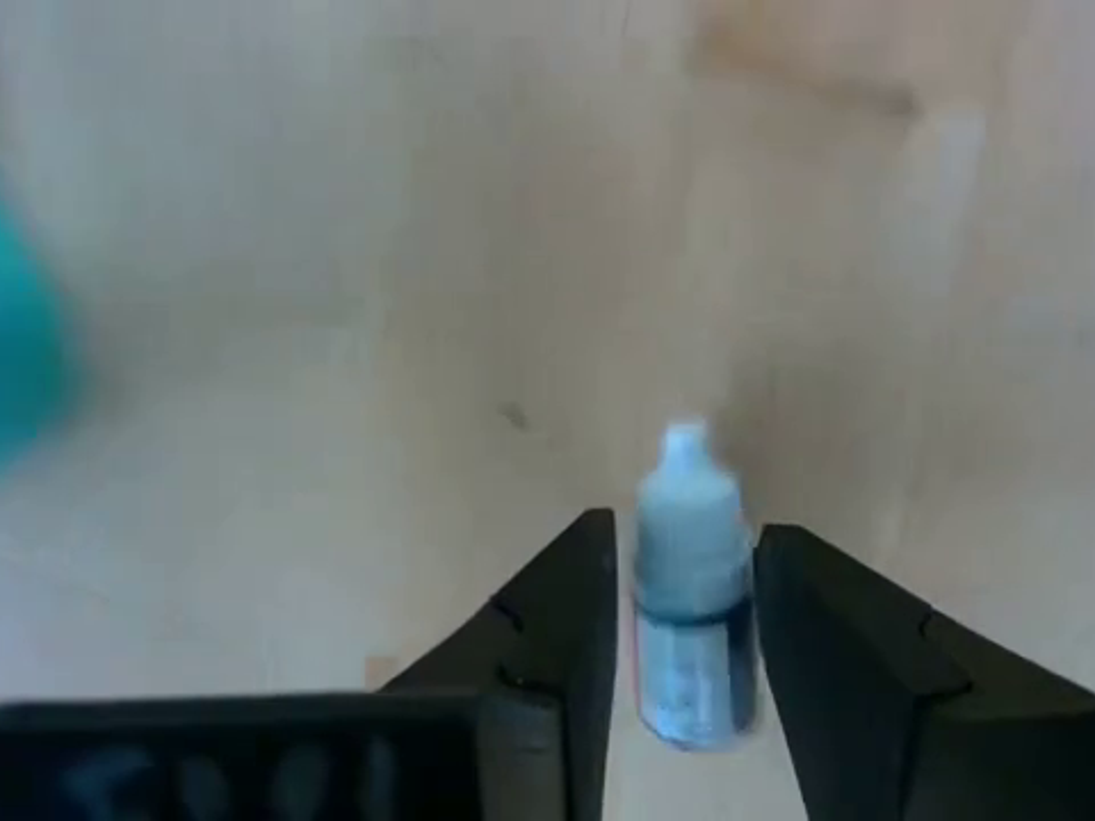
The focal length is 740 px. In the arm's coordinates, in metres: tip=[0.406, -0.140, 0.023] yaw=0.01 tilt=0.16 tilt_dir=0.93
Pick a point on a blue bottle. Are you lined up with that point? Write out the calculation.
Blue bottle: at (690, 580)
Spot straight below the gripper: (694, 547)
Error right in the image ≈ -0.003 m
Error up in the image ≈ -0.001 m
Image right, in the arm's axes = (cos(yaw), sin(yaw)) = (cos(0.01), sin(0.01)) = (1.000, 0.010)
Image up, in the arm's axes = (-sin(yaw), cos(yaw)) = (-0.010, 1.000)
Move = error right * image right + error up * image up = -0.003 * (1.000, 0.010) + (-0.001) * (-0.010, 1.000) = (-0.003, -0.001) m
New position = tip + move = (0.406, -0.140) + (-0.003, -0.001) = (0.403, -0.141) m
Distance to move = sqrt((-0.003)^2 + (-0.001)^2) = 0.003 m
Lined up (within 0.02 m)? 0.003 < 0.02, so yes
